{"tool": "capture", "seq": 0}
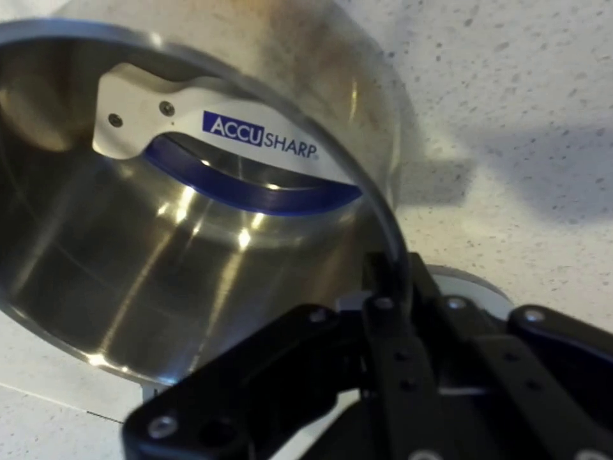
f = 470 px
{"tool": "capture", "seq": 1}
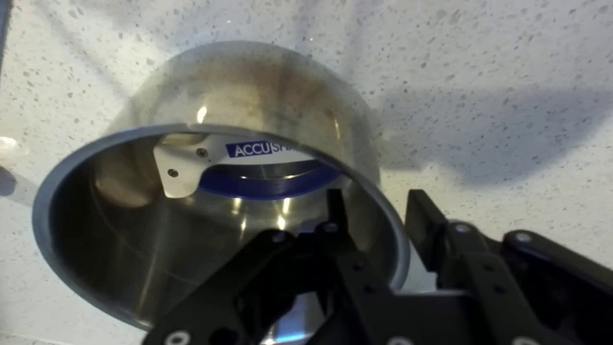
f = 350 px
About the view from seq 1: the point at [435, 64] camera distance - 21.0 cm
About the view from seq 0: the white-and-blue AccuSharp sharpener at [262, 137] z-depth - 20.9 cm
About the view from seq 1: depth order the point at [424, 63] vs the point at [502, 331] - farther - The point at [424, 63]
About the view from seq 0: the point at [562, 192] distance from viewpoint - 25.6 cm
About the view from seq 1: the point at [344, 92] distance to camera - 22.2 cm
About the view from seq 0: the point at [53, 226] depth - 21.3 cm
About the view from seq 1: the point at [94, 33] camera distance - 20.3 cm
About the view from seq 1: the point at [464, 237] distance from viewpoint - 12.1 cm
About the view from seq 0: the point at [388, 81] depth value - 22.3 cm
